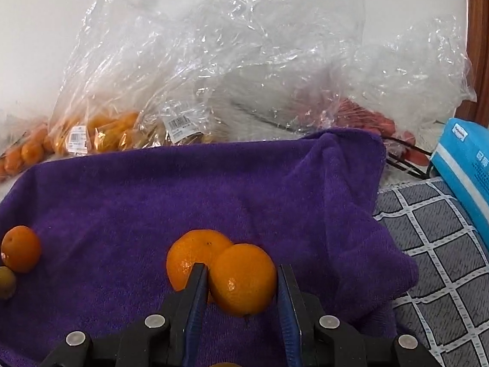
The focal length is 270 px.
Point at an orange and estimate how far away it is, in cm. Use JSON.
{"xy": [242, 277], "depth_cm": 10.5}
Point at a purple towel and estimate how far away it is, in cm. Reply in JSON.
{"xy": [107, 217], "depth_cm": 21.3}
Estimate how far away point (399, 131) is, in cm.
25.8
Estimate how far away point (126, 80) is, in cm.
29.0
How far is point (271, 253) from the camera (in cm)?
17.5
